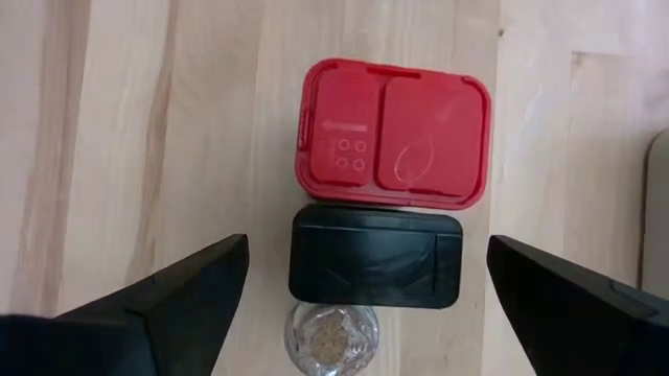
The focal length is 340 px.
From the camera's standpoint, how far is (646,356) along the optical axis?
2.29 inches

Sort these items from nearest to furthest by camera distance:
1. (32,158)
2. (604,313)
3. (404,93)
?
(604,313), (404,93), (32,158)

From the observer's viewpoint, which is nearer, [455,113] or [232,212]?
[455,113]

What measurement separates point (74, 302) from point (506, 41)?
0.284 metres

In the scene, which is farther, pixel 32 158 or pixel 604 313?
pixel 32 158

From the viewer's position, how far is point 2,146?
180 mm

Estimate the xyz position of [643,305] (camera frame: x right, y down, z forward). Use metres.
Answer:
(0.057, 0.022, 0.063)

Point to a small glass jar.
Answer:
(331, 339)

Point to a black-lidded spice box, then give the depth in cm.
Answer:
[377, 256], 11.0 cm

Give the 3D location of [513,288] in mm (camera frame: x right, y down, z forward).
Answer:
(49, 28, 93)

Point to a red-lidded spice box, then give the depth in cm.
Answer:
(394, 132), 11.3 cm

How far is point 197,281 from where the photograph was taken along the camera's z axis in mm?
75

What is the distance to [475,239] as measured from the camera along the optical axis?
0.195 metres

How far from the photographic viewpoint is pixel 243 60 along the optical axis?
0.191 meters

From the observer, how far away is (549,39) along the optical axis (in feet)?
0.669

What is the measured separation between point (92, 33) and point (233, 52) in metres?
0.077

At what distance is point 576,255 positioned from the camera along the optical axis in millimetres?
199

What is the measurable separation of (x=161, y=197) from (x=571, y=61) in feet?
0.829

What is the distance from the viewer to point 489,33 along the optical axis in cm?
20.1

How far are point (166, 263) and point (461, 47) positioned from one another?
0.208m
